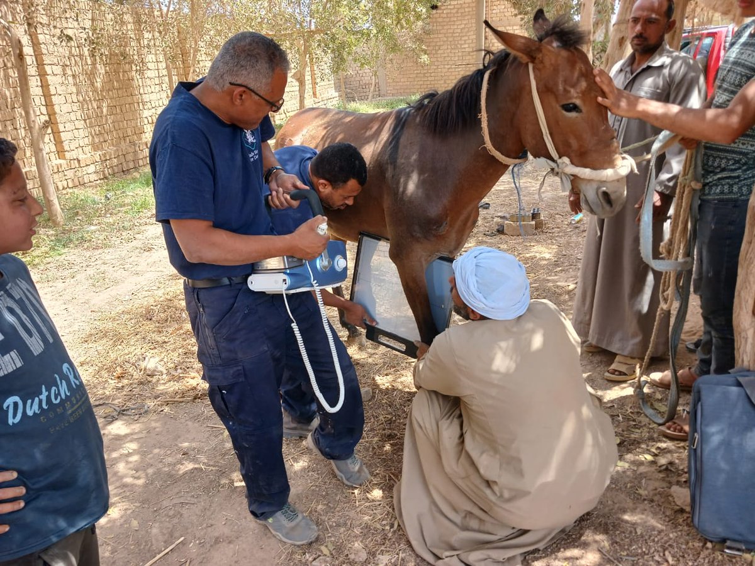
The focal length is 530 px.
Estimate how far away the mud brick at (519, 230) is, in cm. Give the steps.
Opposite edges: (503, 228), (535, 229)
Actual span ≈ 37.4 cm
Apparent span = sqrt((535 - 503)^2 + (229 - 228)^2) = 32 px
Depth = focal length * actual span / apparent span = 530 * 37.4 / 32 = 619.4 cm
